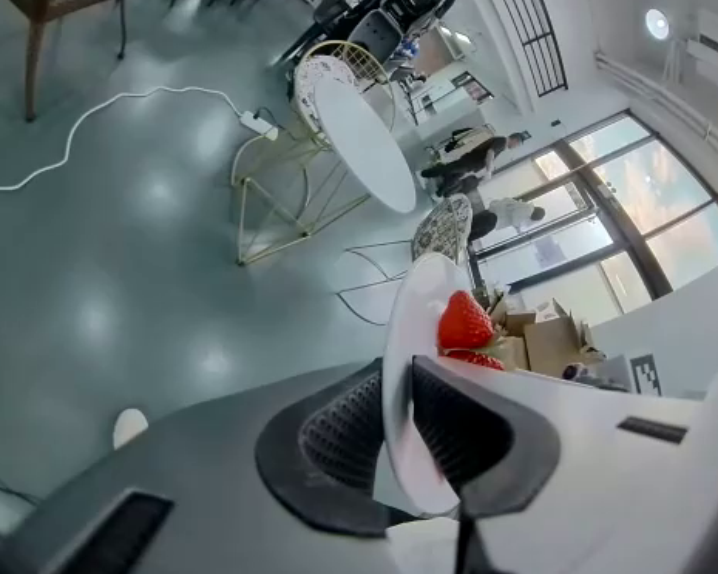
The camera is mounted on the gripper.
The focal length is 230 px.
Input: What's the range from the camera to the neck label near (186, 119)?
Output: I can't find the neck label in this picture.
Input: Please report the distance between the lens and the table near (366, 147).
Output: I'd say 0.60 meters.
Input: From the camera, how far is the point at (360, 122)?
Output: The depth is 0.62 meters.
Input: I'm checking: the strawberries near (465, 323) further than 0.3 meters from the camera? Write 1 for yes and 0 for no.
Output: 0
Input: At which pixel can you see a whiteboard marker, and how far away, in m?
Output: I'd need a view that shows the whiteboard marker, and this one doesn't.
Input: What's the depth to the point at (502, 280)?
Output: About 3.44 meters.
